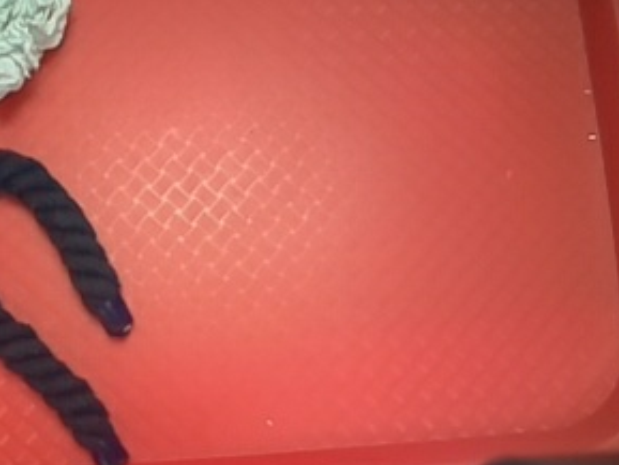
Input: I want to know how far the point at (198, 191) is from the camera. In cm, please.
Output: about 29.9 centimetres
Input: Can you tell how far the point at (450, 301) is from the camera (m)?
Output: about 0.308 metres
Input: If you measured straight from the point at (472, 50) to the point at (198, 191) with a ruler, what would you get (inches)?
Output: about 5.4 inches
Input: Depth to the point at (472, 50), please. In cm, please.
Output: about 33.2 centimetres
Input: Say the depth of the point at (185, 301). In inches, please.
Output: about 11.4 inches
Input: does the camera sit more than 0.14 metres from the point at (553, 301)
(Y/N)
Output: Y
